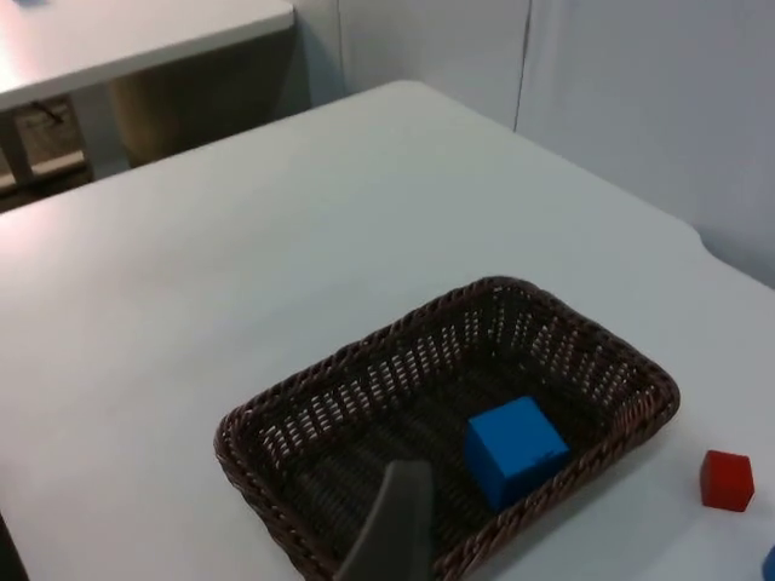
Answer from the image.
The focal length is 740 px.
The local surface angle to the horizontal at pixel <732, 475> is 7 degrees.
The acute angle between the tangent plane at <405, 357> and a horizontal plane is 70 degrees.
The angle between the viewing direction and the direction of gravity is 50 degrees.
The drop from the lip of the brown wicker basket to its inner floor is 2.5 inches.
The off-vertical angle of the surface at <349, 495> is 89 degrees.
